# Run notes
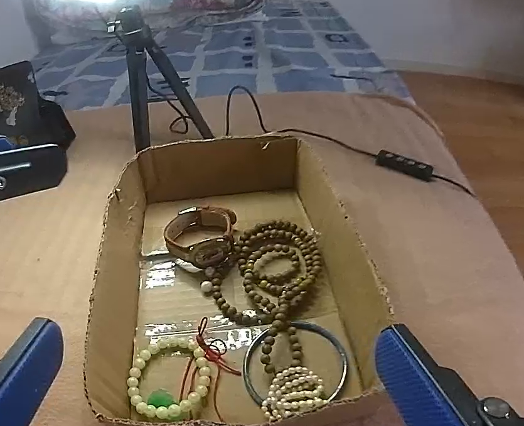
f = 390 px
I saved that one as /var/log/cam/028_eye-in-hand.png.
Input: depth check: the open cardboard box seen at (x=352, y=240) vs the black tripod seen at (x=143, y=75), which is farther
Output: the black tripod
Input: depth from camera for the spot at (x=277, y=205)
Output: 37.6cm
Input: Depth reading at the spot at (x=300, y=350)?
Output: 25.0cm
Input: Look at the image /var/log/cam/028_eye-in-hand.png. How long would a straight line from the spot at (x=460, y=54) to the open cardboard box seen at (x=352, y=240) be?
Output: 174.6cm
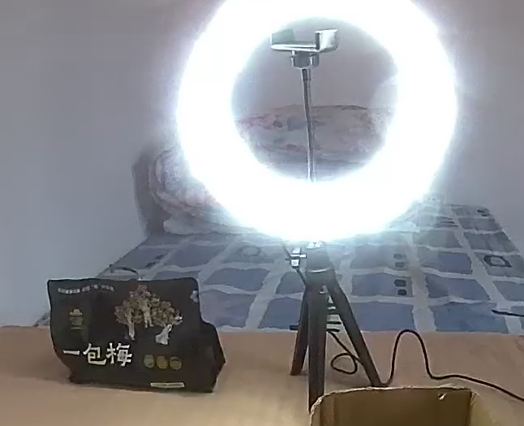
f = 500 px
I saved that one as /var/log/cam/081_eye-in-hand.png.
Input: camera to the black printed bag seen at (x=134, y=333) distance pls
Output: 61.2cm
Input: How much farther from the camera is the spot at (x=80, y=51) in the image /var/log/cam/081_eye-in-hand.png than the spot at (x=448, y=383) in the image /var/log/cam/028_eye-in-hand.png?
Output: 97.6cm
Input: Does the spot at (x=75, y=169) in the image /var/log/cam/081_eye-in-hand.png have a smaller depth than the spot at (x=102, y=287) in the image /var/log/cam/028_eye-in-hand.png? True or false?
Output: false
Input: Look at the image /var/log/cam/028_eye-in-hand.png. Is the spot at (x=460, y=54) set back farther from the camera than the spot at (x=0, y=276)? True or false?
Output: true
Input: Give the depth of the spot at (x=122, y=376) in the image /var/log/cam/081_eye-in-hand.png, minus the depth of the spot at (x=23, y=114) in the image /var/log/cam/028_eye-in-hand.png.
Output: 20.6cm
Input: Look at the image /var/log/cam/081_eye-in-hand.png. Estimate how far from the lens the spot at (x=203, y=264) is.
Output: 112.7cm
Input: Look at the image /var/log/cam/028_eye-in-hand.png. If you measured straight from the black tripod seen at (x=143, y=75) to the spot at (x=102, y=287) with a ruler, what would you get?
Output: 24.2cm
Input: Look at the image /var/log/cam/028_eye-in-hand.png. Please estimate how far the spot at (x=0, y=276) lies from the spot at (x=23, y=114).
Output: 22.5cm
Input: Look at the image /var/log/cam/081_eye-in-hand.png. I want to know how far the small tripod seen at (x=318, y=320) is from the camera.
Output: 52.1cm
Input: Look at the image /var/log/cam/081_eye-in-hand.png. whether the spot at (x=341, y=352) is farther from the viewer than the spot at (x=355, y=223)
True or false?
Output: true
